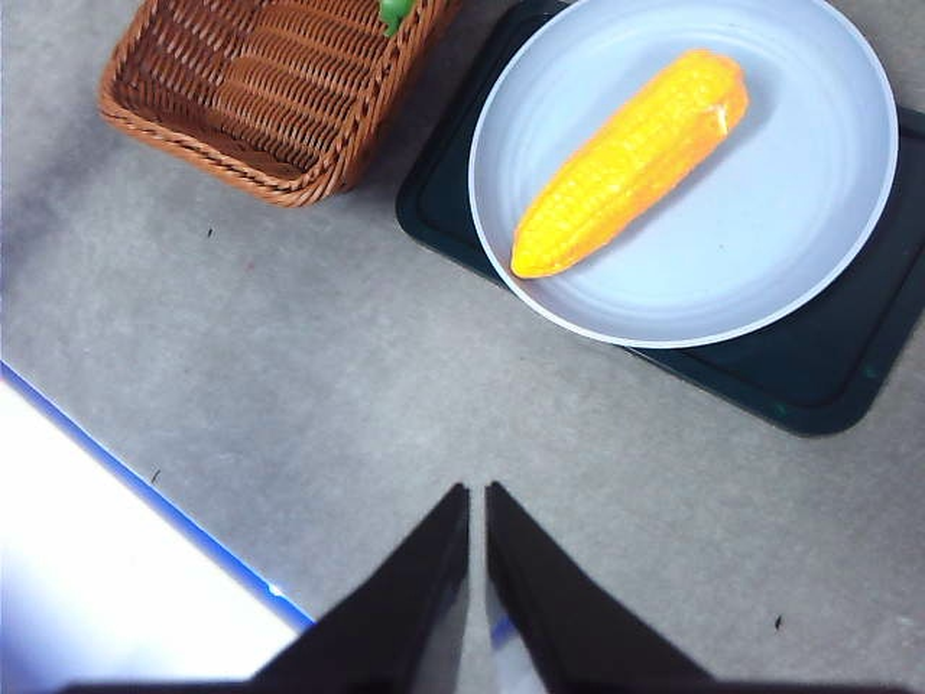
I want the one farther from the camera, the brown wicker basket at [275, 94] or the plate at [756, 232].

the brown wicker basket

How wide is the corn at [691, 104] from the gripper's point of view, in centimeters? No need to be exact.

4 centimeters

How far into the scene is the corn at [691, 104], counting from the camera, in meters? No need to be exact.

0.30 meters

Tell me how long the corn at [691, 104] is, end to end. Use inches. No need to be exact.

5 inches

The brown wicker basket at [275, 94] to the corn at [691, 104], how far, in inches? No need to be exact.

10 inches

